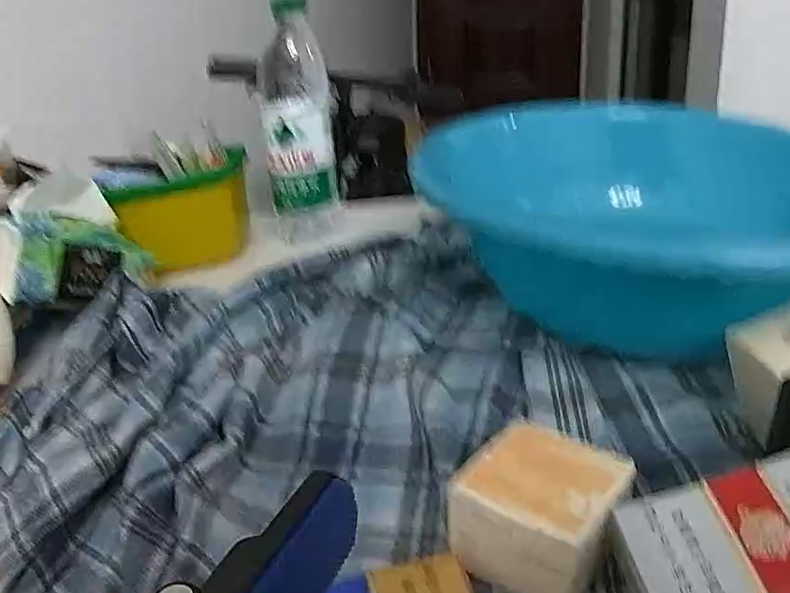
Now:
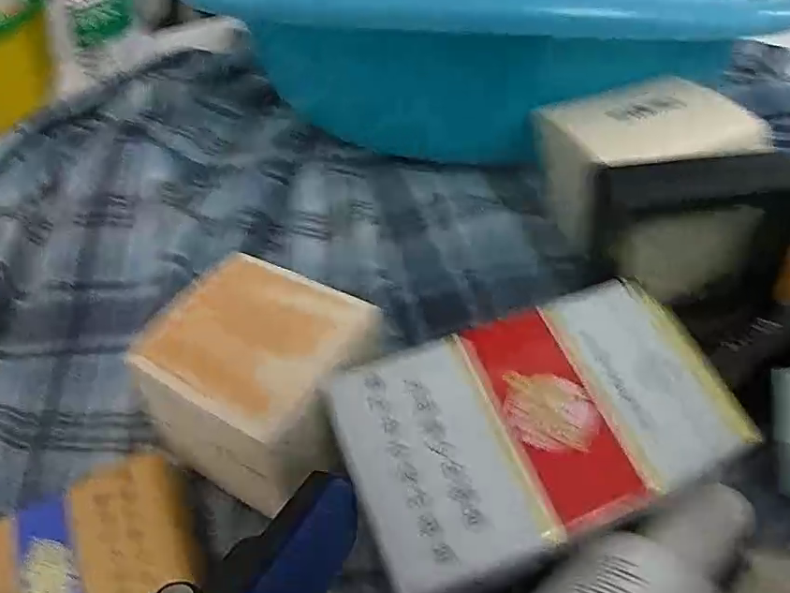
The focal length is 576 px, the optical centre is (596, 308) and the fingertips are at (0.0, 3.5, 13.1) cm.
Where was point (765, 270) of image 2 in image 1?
out of view
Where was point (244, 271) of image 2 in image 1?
[530, 432]
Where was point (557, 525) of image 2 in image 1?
out of view
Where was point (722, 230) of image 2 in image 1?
out of view
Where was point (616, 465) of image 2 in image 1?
out of view
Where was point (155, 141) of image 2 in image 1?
[390, 316]
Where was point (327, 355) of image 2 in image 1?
[613, 494]
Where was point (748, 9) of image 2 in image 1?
out of view
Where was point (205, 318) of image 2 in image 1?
[511, 462]
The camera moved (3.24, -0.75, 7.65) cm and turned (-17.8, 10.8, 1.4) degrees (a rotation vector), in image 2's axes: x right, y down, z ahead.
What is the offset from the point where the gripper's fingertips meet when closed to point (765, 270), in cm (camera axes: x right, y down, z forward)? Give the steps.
Match in image 1: out of view, so can't triangulate
Depth ≈ 18.1 cm
Right of the camera ≈ 5.5 cm
Down from the camera ≈ -1.2 cm
From the fingertips = (right, down, depth) - fingertips = (5.5, -1.2, 18.1) - (0.0, 3.5, 13.1) = (5.5, -4.7, 5.0) cm
Between the fingers? no
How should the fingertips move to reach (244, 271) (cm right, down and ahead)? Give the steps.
Match in image 1: (530, 432)
Lens distortion: too large to triangulate
Depth ≈ 13.9 cm
Right of the camera ≈ -9.8 cm
Down from the camera ≈ -1.0 cm
From the fingertips = (right, down, depth) - fingertips = (-9.8, -1.0, 13.9) - (0.0, 3.5, 13.1) = (-9.8, -4.5, 0.8) cm
Between the fingers? no
